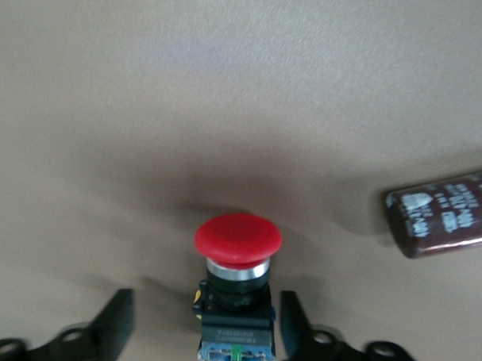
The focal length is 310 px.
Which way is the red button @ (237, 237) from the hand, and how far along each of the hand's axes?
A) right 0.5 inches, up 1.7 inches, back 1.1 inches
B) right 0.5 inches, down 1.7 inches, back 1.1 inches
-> A
